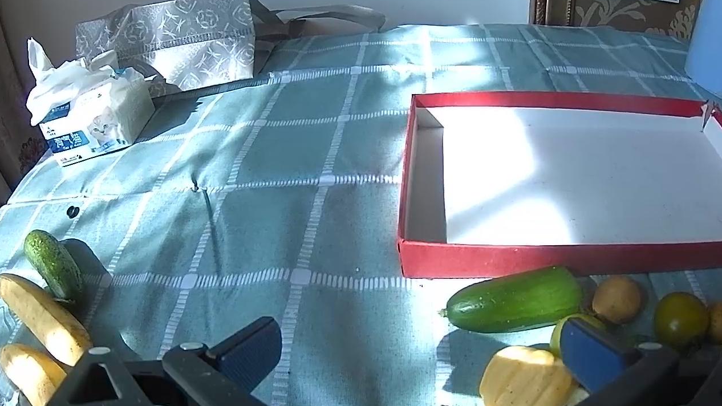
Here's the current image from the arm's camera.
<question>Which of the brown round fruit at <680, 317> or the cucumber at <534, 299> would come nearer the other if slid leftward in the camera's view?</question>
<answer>The brown round fruit</answer>
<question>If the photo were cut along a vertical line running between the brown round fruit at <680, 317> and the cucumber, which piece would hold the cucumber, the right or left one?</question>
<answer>Left</answer>
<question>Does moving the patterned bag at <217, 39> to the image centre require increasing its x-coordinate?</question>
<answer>Yes</answer>
